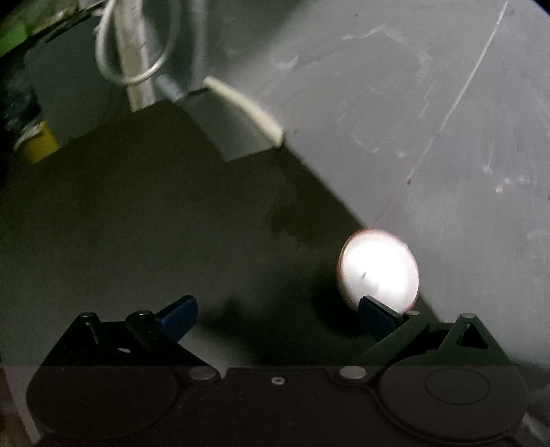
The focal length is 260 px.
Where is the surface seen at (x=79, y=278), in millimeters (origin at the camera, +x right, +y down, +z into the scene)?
(-208, 46, 208)

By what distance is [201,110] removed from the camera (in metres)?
0.36

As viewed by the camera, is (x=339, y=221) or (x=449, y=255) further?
(x=339, y=221)

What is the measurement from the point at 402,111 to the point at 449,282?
0.17 m

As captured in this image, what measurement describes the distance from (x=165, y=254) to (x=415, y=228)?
25.2cm

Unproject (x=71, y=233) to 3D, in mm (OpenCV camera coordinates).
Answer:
(-242, -1, 230)

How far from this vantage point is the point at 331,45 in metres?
0.20

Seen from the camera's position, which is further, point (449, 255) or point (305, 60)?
point (305, 60)

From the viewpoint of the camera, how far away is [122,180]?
0.908 feet

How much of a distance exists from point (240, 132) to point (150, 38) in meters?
0.40

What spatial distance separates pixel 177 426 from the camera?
0.125 ft

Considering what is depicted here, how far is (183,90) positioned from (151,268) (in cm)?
31.5

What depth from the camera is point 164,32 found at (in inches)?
15.40

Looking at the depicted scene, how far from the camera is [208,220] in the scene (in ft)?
0.87

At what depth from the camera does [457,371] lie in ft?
0.16

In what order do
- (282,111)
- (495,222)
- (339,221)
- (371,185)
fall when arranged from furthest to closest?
(282,111) → (339,221) → (371,185) → (495,222)

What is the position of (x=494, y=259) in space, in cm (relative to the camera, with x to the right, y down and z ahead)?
(18.9, 2.2, 16.4)

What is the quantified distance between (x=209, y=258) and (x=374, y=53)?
0.810 ft

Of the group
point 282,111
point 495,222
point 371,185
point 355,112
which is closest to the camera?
point 495,222

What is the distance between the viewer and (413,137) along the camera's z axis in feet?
0.62

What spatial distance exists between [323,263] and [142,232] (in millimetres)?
193

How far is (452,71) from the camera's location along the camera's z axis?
0.13m

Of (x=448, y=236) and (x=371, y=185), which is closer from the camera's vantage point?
(x=448, y=236)
